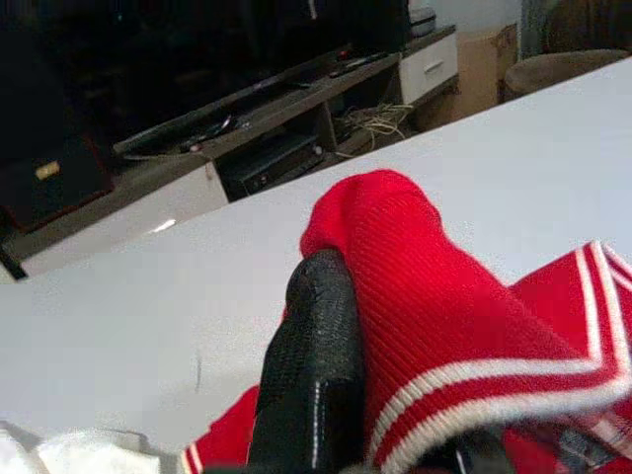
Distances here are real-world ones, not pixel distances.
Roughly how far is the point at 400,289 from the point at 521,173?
1.371 ft

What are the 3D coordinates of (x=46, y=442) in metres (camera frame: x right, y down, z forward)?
(-0.179, 0.136, 0.265)

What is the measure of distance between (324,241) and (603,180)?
15.38 inches

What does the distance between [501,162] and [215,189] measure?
3.218ft

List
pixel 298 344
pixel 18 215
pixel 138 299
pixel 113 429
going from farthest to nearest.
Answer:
1. pixel 18 215
2. pixel 138 299
3. pixel 113 429
4. pixel 298 344

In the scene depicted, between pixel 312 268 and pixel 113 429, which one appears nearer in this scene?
pixel 312 268

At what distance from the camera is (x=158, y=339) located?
343 millimetres

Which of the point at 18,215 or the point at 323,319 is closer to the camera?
the point at 323,319

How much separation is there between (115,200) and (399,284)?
45.75 inches

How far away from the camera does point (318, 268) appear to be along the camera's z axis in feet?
0.245

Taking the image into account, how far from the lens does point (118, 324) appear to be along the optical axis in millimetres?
380

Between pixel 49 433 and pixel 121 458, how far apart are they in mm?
91

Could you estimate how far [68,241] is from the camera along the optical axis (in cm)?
101.7

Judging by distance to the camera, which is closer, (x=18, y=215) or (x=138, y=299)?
(x=138, y=299)

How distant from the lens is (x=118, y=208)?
1.085 meters

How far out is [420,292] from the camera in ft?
0.199

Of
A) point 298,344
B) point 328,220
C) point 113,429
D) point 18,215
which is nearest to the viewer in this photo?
point 298,344

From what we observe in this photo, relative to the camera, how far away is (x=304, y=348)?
61mm

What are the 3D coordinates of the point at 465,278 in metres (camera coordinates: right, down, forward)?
(0.023, 0.007, 0.063)

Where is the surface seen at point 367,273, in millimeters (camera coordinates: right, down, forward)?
(8, 6, 68)

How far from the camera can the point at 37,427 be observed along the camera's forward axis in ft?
0.945

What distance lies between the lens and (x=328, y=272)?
7.3 centimetres

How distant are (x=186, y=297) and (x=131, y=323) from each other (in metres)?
0.053
